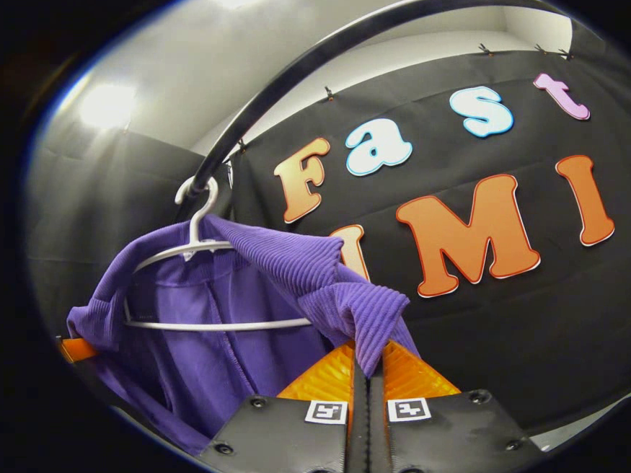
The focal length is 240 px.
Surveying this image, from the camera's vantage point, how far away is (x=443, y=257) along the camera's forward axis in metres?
0.583

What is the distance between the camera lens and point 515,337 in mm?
425

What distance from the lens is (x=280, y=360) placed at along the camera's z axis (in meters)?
0.215

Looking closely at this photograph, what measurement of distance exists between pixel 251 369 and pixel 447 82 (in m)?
1.127

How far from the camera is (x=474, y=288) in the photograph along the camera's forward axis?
520 mm

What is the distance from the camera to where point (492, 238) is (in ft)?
1.637

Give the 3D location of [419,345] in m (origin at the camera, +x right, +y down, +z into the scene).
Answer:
(0.313, 0.399, 0.606)

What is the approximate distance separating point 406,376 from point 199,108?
2523mm

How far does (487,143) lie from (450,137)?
128mm

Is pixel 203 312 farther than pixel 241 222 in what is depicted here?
No

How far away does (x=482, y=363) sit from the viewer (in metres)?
0.477

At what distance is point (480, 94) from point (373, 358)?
0.978 meters

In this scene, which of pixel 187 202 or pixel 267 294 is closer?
pixel 267 294

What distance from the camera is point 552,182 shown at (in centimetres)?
38.4

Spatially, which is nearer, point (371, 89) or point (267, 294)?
point (267, 294)

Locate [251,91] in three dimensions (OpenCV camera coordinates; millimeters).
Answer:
(-677, -1472, 1668)

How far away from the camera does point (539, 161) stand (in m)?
0.412

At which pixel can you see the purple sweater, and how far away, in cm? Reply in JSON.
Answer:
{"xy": [303, 275], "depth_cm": 14.6}
